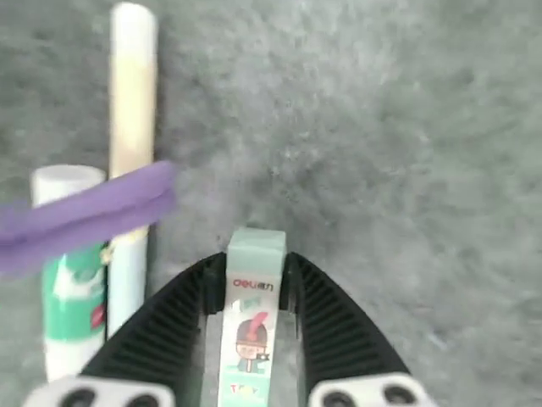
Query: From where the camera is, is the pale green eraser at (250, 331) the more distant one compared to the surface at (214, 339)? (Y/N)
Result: N
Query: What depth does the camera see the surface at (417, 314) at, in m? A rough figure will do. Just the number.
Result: 0.14
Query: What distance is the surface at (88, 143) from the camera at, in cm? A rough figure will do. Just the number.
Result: 13
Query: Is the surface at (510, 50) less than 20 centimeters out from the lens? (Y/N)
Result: Y
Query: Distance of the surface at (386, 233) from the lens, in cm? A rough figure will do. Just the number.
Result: 13
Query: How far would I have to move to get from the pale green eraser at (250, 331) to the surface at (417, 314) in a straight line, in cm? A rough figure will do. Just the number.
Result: 6
